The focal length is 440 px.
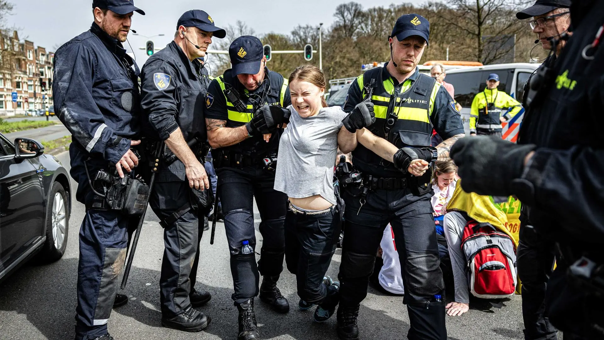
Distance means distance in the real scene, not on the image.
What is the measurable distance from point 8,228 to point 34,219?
0.53m

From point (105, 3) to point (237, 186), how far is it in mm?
1560

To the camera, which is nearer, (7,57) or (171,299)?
(171,299)

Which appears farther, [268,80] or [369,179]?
[268,80]

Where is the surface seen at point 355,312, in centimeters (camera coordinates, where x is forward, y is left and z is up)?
(321, -39, -103)

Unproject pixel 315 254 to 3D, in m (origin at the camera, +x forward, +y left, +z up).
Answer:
(3.03, -0.09, -0.57)

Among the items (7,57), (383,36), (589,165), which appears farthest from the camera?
(383,36)

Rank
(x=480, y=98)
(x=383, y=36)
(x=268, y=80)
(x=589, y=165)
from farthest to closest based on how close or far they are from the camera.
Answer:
(x=383, y=36) → (x=480, y=98) → (x=268, y=80) → (x=589, y=165)

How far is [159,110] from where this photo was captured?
3.04 meters

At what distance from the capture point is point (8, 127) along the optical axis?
24.5 meters

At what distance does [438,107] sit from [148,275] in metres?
3.16

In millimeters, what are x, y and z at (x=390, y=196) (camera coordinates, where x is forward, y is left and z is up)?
(2871, -574, -174)

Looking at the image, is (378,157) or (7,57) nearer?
(378,157)

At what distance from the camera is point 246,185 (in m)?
3.37

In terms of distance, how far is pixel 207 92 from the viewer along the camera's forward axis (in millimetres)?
3379

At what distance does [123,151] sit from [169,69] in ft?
2.28

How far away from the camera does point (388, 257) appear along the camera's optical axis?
4016 mm

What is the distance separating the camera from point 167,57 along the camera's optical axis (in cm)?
327

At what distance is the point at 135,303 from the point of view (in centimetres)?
376

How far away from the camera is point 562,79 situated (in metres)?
1.49

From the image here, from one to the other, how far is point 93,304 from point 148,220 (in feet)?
11.7

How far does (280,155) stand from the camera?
3129mm

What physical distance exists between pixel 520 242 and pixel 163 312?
2.59 meters
